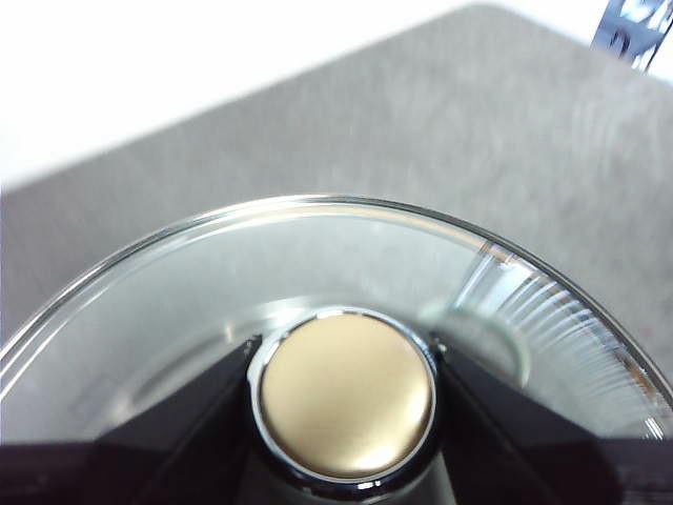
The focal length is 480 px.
I'd like to know the distance between pixel (536, 174) and pixel (312, 48).
A. 0.16 meters
B. 0.36 meters
C. 0.24 meters
D. 0.11 meters
=> B
Given pixel (167, 185) and pixel (312, 48), return the one farther from the camera.
A. pixel (167, 185)
B. pixel (312, 48)
=> B
What's the distance between pixel (73, 27) and pixel (167, 185)?
A. 0.17 meters
B. 0.10 meters
C. 0.50 meters
D. 0.29 meters
=> A
